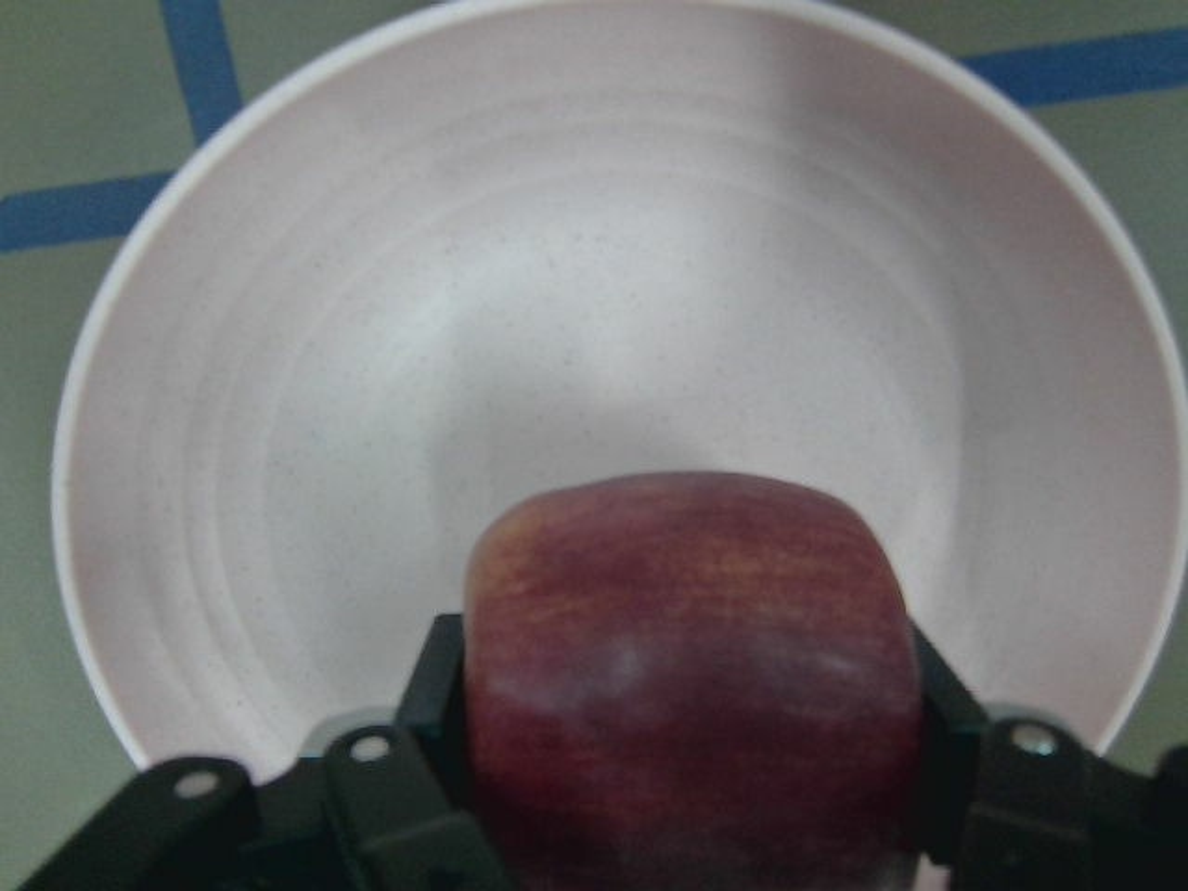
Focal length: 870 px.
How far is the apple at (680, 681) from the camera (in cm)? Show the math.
Real size: about 6.3 cm
Endpoints: (464, 681), (919, 681)
Size in pixels = 919 - 464 = 455 px
Distance from the camera = focal length * real size / size in pixels = 870 * 6.3 / 455 = 12.0 cm
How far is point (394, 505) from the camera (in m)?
0.170
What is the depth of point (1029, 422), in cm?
15.8
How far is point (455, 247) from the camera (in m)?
0.152
